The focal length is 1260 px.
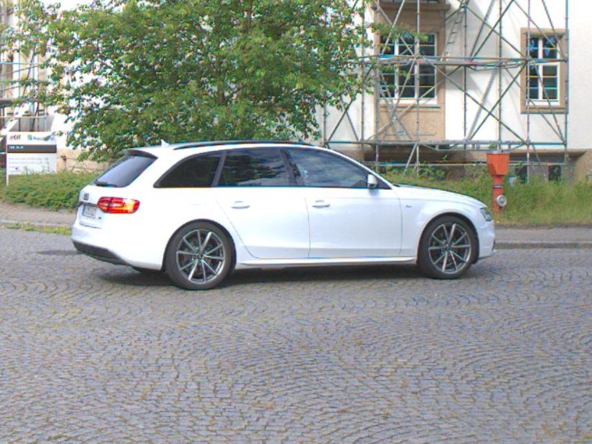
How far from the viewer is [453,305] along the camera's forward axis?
1152cm

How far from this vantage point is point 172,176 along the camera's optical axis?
40.9ft

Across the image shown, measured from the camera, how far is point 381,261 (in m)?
13.3

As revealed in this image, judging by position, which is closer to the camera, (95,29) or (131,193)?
(131,193)

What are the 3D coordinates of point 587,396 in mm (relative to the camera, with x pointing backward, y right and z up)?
(-7903, 1757, -1002)

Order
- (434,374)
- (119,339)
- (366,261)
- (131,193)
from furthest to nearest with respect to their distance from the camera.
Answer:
(366,261), (131,193), (119,339), (434,374)

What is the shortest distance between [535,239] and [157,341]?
1125 cm

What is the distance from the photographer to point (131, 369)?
8.24 metres

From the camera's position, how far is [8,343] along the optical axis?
901 centimetres

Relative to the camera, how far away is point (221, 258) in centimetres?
1258

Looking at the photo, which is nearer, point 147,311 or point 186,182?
point 147,311

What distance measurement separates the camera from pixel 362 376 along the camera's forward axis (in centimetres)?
823

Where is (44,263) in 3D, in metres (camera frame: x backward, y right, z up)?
(-14.71, -2.96, -0.47)

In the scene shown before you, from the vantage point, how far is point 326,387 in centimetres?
793

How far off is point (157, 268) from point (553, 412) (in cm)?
570

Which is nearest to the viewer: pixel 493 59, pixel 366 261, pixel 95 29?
pixel 366 261

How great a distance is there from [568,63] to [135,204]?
25.9 m

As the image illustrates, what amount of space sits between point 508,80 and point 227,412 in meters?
29.4

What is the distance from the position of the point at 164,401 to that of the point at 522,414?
2.05 metres

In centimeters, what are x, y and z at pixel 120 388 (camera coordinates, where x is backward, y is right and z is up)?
(-760, -106, -95)

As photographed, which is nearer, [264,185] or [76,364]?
[76,364]

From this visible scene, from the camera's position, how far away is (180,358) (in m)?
8.69

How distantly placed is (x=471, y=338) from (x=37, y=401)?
3.61 meters
